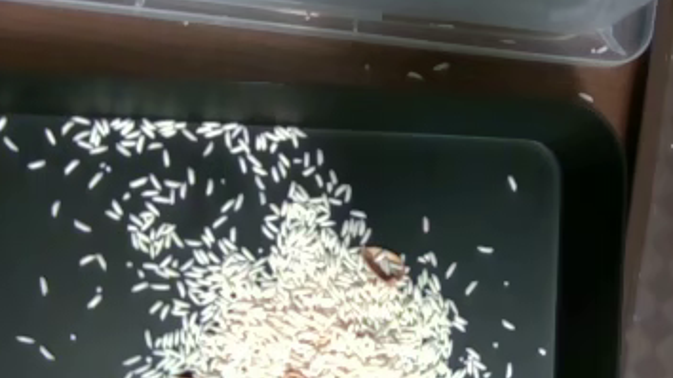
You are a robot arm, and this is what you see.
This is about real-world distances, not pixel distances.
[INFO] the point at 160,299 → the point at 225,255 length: 3.0 cm
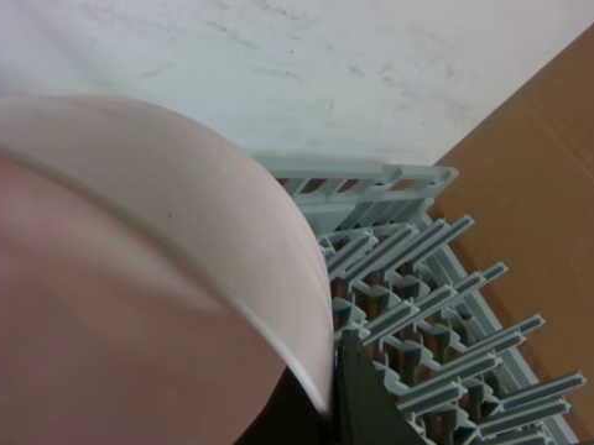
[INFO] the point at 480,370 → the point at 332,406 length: 31.9 cm
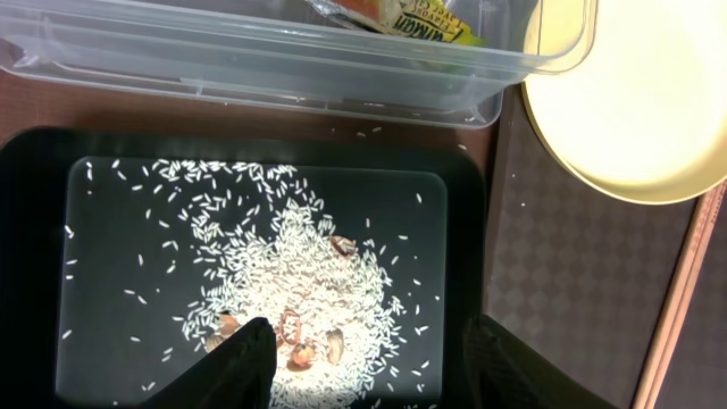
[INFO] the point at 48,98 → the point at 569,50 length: 30.0 cm
